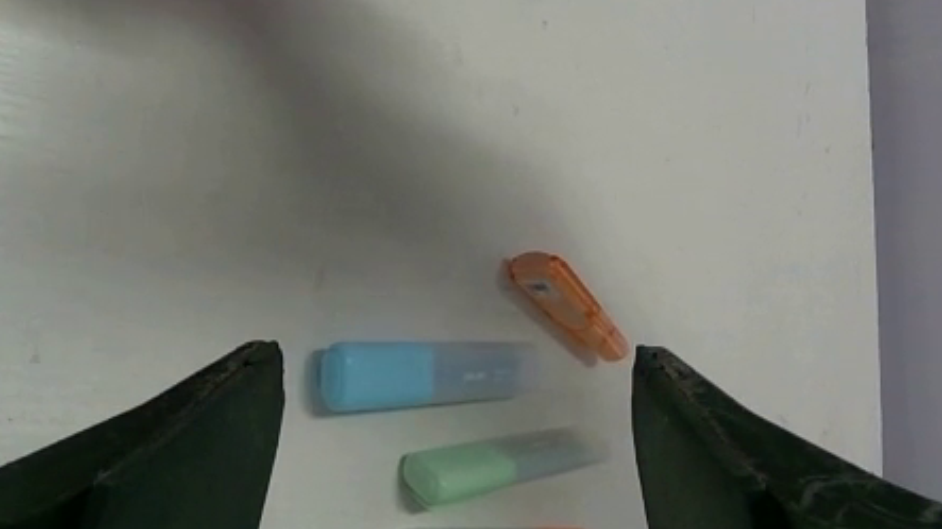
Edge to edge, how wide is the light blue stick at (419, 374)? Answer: 2.4 centimetres.
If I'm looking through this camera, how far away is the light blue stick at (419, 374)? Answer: 31.0 centimetres.
